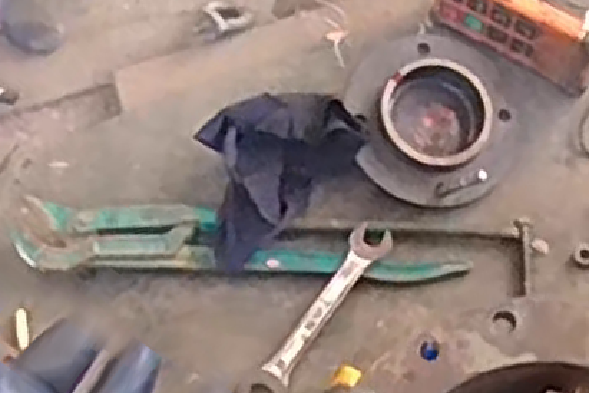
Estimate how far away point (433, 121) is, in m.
0.871
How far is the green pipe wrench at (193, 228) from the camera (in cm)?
86.1
